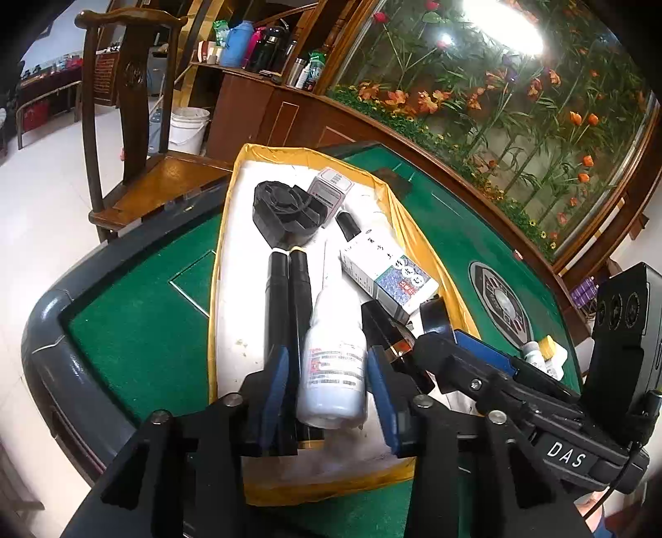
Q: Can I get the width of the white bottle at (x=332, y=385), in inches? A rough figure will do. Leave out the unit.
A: 1
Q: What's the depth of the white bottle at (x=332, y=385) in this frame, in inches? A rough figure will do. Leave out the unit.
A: 4
